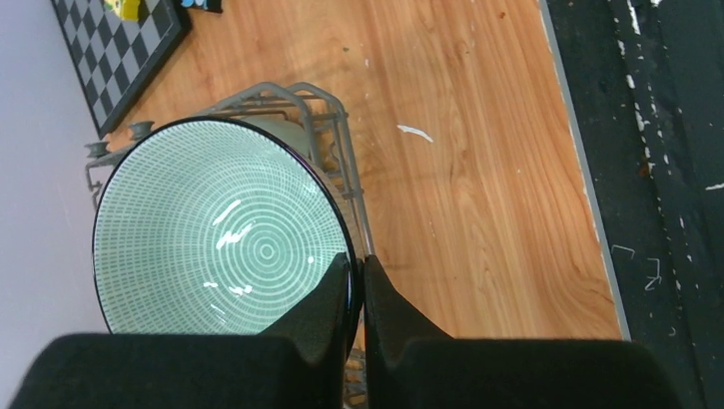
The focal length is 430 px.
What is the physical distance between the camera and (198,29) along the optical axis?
0.49m

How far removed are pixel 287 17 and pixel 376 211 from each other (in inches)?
7.83

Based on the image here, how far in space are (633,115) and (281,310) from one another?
0.22m

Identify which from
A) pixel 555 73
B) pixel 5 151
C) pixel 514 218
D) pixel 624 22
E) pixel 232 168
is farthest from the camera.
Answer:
pixel 5 151

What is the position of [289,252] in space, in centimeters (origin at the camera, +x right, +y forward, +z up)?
(-3.0, 17.4, -2.0)

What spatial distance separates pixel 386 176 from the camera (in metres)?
0.36

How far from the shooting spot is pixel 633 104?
0.805 ft

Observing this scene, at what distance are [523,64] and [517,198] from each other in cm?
8.8

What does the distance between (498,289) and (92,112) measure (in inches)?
26.53

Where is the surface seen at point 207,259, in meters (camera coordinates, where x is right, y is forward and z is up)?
(-0.067, 0.187, -0.024)

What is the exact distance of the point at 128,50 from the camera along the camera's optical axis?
55.9 cm

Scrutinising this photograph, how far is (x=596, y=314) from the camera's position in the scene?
11.05 inches

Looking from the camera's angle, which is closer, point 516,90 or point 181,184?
point 181,184

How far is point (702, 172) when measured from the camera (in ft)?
0.75

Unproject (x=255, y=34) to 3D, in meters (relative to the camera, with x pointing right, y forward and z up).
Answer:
(-0.108, 0.430, 0.171)

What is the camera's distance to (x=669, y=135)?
0.771 ft

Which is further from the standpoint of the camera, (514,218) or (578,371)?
(514,218)

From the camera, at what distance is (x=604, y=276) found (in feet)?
0.90

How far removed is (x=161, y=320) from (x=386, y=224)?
0.736 feet

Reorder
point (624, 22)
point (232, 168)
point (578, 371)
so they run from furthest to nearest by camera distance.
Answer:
point (624, 22) → point (232, 168) → point (578, 371)

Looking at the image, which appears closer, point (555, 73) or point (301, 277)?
point (301, 277)

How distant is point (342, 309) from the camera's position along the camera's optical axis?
92 mm
